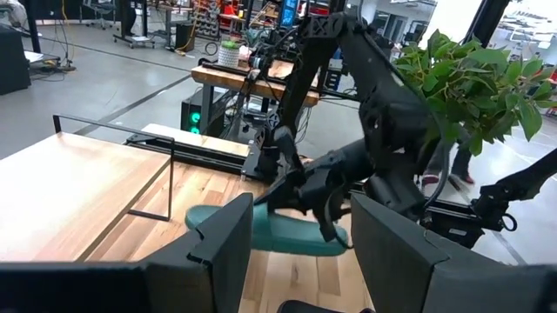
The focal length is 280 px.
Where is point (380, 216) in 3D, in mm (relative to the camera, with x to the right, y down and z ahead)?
(30, 17, 83)

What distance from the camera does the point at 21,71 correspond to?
9.674 ft

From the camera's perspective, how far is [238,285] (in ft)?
0.274

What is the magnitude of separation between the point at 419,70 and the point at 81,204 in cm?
54.2

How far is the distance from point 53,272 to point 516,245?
3.201 meters

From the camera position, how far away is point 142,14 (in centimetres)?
536.8

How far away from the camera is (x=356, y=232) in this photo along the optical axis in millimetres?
95

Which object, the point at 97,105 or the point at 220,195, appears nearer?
the point at 220,195

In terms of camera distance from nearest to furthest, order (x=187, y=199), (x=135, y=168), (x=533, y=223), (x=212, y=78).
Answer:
(x=135, y=168), (x=187, y=199), (x=212, y=78), (x=533, y=223)

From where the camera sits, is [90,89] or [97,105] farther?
[90,89]

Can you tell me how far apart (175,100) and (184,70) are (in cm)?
149.9

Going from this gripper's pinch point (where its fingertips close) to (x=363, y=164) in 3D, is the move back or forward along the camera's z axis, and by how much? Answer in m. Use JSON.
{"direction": "forward", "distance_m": 0.281}

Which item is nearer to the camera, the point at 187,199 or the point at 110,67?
the point at 187,199

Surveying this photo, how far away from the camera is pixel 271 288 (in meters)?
0.476

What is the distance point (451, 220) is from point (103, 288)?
2.932 ft

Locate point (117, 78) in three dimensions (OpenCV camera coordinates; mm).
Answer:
(-2281, -1123, 3904)

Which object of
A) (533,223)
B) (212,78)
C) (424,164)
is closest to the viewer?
(424,164)

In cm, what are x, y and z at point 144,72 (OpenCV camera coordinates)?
(-213.6, -136.4, 441.6)

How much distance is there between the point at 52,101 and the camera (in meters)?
2.878

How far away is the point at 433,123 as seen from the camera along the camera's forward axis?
0.356 m

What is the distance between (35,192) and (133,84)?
3955 mm

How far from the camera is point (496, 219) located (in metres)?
0.761

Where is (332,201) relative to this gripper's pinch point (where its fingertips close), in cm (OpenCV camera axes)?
(6.3, 4.1, 29.3)

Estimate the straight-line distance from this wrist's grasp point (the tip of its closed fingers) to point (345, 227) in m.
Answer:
0.592

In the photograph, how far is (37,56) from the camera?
361.4 cm

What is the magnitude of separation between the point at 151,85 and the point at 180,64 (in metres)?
1.313

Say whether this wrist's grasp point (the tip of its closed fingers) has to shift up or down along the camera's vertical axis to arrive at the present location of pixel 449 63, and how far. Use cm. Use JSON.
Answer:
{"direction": "up", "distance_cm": 17.1}
